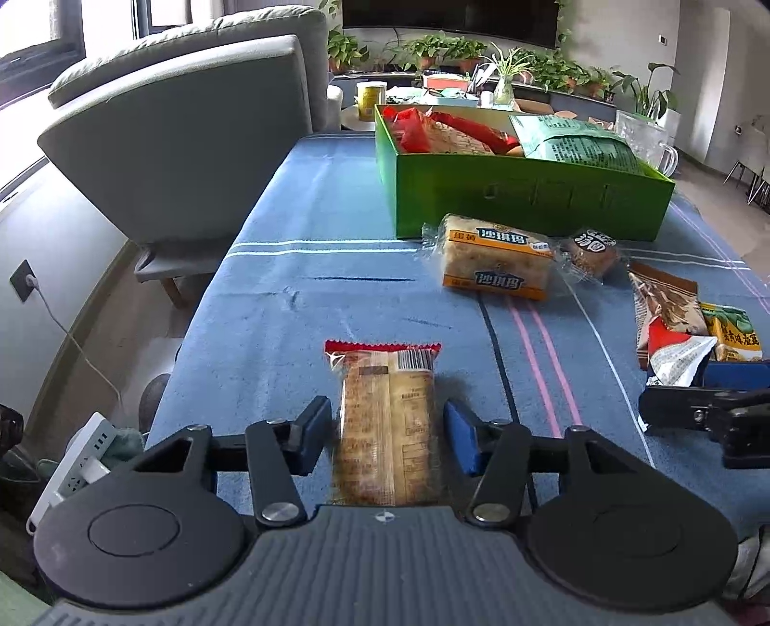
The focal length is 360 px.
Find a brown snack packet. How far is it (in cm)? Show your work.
Location: (386, 450)
Edges: (339, 423), (436, 423)
Size in pixels = 436 - 339 = 97 px
Real size ≈ 3.6 cm
Distance from the camera = focal length · real size / size in pixels = 360 · 3.6 / 97 = 13.4 cm
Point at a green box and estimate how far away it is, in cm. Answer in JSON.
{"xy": [530, 194], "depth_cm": 25.5}
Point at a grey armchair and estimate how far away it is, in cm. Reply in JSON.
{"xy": [172, 131], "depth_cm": 48.7}
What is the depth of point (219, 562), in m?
0.044
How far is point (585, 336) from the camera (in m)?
0.195
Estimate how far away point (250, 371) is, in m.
0.179
